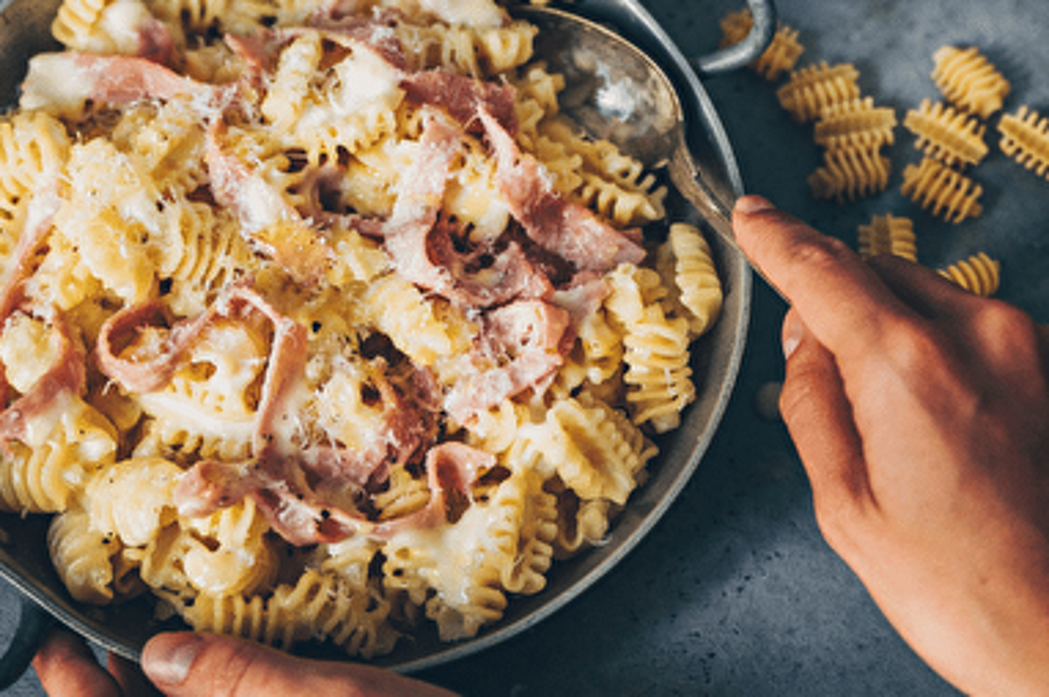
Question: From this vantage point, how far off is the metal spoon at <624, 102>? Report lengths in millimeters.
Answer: 420 mm

